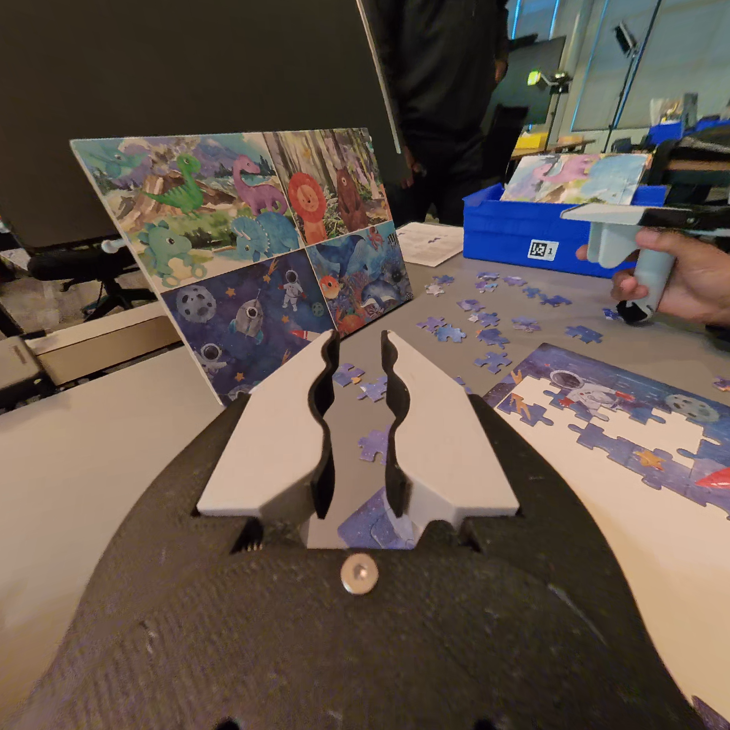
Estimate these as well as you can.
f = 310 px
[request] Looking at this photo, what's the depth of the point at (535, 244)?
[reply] Looks like 508 mm.
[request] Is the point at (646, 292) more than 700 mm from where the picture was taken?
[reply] no
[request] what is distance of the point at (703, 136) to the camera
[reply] Approximately 1108 mm.
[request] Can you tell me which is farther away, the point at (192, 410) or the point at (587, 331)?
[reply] The point at (587, 331) is the more distant one.
